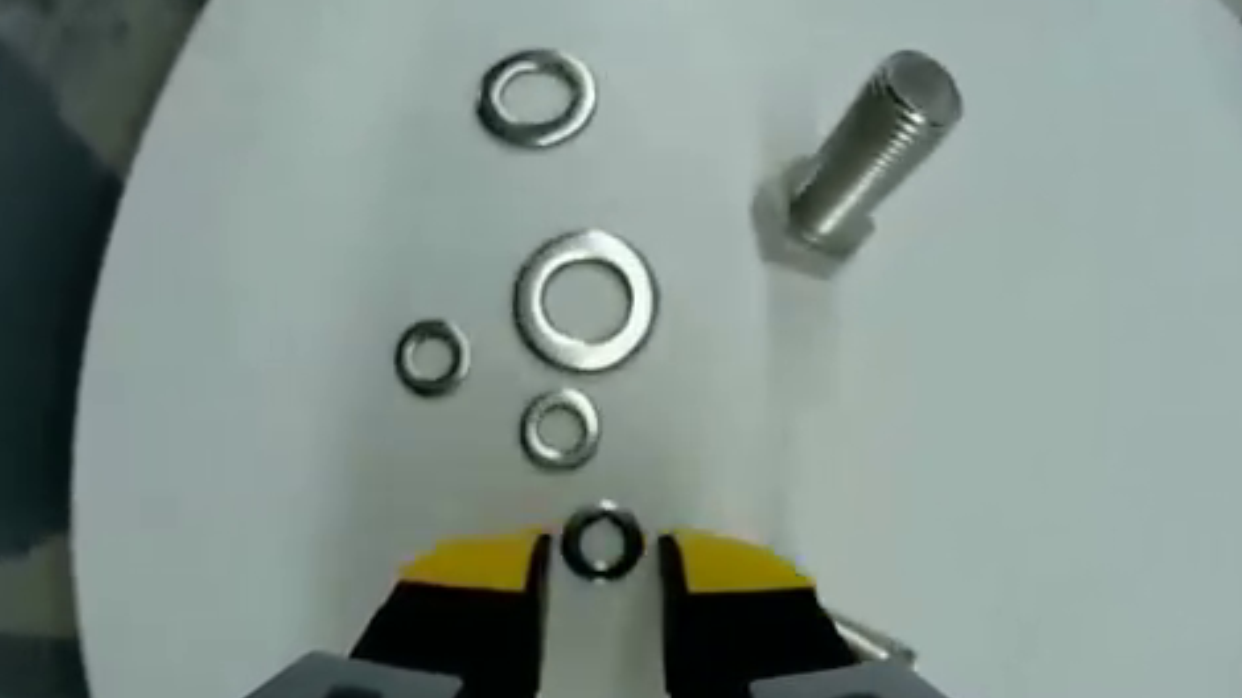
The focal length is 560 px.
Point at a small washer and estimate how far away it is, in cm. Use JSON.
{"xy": [432, 331], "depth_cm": 13.6}
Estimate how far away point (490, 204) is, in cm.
14.7
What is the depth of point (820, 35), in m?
0.168
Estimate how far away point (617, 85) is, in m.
0.159
